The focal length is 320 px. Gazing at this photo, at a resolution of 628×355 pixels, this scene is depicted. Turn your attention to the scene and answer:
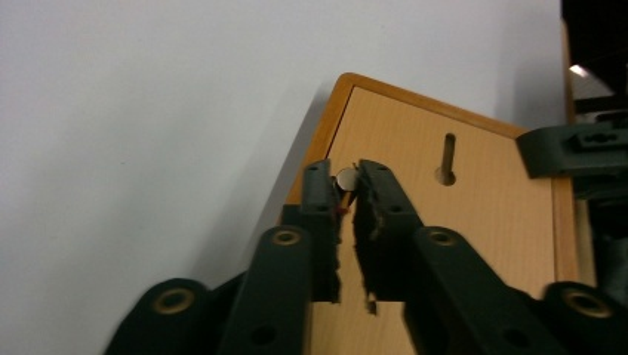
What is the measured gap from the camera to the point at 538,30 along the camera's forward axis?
0.895 feet

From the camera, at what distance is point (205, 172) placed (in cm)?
14.7

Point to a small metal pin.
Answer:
(344, 178)

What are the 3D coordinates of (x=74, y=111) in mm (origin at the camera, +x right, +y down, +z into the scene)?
(-107, -30, 142)

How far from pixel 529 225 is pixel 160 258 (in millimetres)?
154

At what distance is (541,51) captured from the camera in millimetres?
261

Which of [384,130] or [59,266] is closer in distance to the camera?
[59,266]

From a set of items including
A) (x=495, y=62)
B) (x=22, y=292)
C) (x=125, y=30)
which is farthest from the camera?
(x=495, y=62)

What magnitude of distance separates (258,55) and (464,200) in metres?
0.13

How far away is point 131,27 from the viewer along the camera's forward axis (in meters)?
0.17

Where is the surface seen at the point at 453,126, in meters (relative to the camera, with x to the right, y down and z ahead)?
(0.069, -0.025, 0.159)

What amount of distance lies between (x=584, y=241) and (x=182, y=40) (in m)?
0.27

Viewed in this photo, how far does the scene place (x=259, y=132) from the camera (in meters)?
0.16

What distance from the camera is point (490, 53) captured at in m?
0.24

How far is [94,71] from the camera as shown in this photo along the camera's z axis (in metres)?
0.15

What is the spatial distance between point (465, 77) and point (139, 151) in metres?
0.21

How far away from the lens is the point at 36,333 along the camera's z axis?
109mm

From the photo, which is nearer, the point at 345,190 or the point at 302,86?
the point at 345,190
